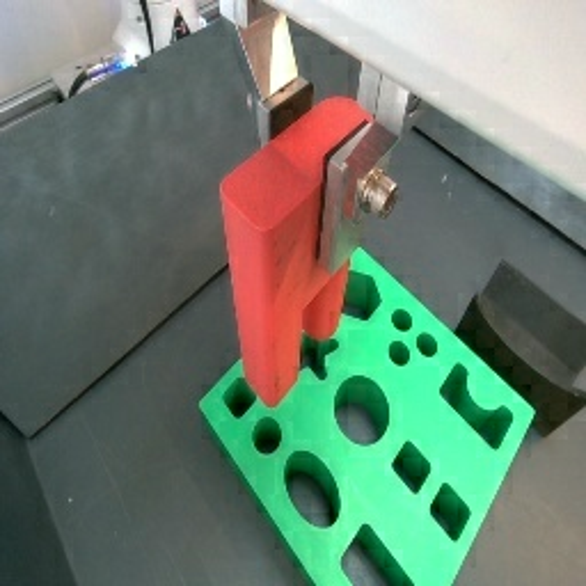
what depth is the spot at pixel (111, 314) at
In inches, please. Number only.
16.0
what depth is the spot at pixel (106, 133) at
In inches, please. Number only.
14.7
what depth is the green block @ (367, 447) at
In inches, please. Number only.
12.9
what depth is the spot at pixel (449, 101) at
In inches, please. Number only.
2.8
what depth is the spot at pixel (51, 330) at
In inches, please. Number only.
14.7
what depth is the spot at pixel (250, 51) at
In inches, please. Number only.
4.9
